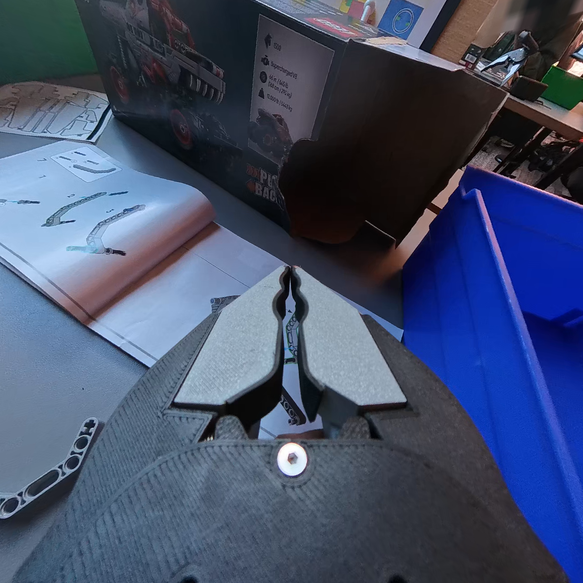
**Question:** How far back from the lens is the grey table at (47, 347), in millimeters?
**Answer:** 147

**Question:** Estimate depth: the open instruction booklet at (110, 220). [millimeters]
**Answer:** 176

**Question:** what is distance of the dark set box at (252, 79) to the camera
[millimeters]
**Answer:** 170

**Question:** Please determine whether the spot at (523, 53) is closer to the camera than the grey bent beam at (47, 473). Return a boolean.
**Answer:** False

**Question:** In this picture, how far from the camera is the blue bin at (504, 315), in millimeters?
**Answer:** 106

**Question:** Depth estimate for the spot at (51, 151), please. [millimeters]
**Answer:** 236

